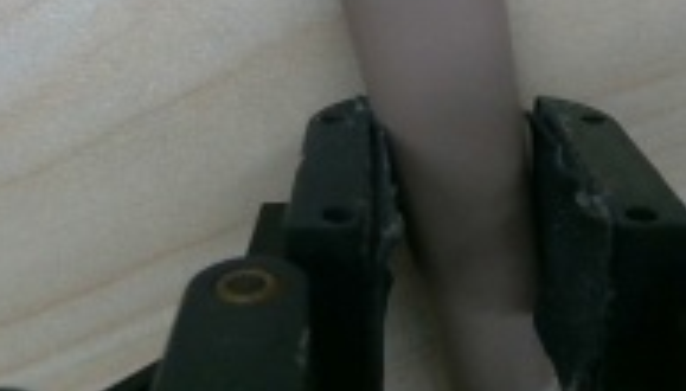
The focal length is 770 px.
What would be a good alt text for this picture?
Two black gripper jaws on either side of a smooth, blurry greyish-pink object above a pale wood-grain surface.

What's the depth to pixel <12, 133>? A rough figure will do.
11 centimetres

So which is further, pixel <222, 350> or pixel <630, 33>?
Pixel <630, 33>

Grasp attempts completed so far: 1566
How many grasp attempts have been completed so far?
1566 grasp attempts

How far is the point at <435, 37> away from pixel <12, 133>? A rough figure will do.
7 centimetres

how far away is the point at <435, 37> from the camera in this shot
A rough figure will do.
8 centimetres

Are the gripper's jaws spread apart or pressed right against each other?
Spread apart

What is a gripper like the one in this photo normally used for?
It is used to grasp, hold and move objects.

